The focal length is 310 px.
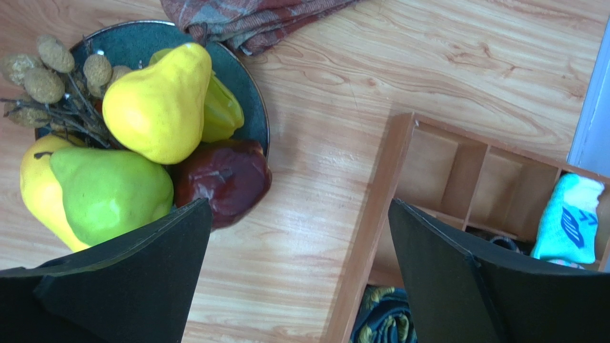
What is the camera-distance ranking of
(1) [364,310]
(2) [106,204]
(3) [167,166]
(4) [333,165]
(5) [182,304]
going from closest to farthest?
(5) [182,304], (2) [106,204], (3) [167,166], (1) [364,310], (4) [333,165]

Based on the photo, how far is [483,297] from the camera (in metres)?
0.07

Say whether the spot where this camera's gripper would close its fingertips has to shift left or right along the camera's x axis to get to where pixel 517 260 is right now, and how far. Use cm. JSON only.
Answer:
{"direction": "right", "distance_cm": 5.4}

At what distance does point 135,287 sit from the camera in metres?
0.08

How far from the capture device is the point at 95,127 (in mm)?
255

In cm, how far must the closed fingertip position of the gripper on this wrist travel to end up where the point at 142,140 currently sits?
12.5

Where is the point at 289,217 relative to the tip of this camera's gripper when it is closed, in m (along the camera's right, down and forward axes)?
(-0.012, 0.034, 0.189)

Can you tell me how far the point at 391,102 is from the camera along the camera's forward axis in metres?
0.34

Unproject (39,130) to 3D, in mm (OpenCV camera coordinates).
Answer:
(-237, -36, 276)

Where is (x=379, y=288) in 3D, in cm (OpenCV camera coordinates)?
(7.5, 11.3, 29.4)

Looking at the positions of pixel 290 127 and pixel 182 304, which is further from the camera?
pixel 290 127

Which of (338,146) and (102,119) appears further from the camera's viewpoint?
(338,146)

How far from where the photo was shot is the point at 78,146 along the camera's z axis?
0.26m

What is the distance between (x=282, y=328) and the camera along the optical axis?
347 millimetres

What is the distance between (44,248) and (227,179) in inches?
8.88

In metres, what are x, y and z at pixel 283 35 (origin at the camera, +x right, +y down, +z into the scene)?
(-0.018, -0.134, 0.303)

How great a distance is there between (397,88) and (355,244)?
0.587 ft

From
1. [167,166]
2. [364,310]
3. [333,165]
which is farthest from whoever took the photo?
[333,165]

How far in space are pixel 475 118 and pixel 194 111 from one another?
0.31 m

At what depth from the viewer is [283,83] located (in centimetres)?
32.6

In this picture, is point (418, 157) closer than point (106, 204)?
No

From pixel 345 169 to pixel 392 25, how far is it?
0.17 metres

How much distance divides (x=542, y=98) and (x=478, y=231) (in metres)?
0.19

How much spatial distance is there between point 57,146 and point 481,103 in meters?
0.43

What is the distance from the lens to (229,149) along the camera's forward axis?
25.3 cm

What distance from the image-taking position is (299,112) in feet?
1.08

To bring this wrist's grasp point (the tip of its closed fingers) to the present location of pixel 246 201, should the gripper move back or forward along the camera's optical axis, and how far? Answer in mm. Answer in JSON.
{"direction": "forward", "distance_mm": 104}
